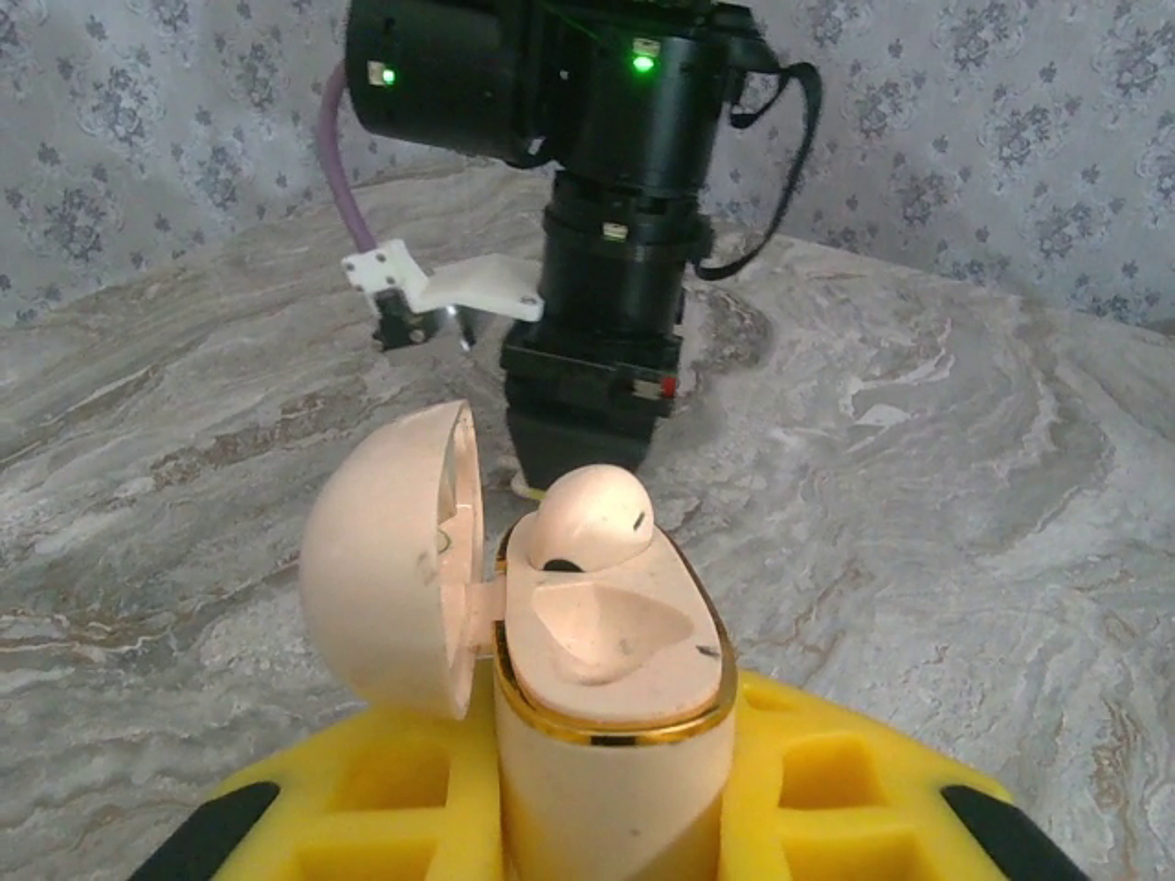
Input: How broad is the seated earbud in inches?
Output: 0.5
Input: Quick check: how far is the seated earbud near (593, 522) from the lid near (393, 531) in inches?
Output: 0.8
